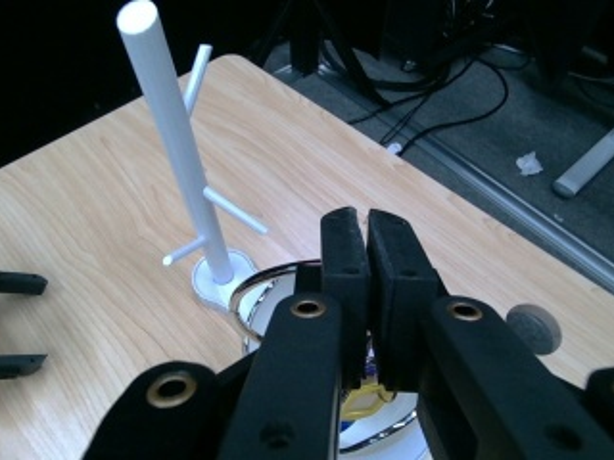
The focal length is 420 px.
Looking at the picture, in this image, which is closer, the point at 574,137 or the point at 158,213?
the point at 158,213

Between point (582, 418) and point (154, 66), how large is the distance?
22.8 cm

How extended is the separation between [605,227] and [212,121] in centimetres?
120.8

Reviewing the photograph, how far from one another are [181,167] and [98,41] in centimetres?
102.9

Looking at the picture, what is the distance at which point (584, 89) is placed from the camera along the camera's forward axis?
1.558 metres

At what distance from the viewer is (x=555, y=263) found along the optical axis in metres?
0.408

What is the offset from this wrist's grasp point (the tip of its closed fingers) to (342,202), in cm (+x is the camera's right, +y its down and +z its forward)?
(2.6, -3.7, 35.1)

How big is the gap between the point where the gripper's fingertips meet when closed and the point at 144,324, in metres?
0.330

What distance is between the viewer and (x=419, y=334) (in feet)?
0.257

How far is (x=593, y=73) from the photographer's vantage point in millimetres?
1589

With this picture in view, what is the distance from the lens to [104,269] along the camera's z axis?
1.395 feet

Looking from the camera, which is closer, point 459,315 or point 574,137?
point 459,315

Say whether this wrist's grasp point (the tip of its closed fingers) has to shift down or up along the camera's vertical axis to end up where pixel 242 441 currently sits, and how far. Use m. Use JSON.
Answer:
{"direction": "down", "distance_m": 0.018}

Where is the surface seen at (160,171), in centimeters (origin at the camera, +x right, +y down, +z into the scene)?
(-17.2, -6.9, 50.0)

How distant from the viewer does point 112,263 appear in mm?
429

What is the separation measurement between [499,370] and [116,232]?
455mm

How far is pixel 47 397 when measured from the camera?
1.164 ft

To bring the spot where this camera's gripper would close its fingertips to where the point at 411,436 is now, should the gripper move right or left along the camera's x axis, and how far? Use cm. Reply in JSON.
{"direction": "right", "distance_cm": 6.4}

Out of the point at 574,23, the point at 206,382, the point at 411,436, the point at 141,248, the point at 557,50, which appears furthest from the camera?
the point at 557,50

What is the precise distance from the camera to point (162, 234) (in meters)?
0.447

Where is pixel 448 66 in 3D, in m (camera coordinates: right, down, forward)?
(0.567, -0.659, 1.642)

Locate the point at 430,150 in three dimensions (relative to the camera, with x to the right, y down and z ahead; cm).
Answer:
(42.2, -27.1, 139.8)

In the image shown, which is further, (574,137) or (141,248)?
(574,137)

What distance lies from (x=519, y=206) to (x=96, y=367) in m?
1.228

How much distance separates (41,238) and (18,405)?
0.172m

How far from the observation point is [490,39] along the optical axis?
65.50 inches

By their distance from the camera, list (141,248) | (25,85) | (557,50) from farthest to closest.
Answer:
1. (557,50)
2. (25,85)
3. (141,248)
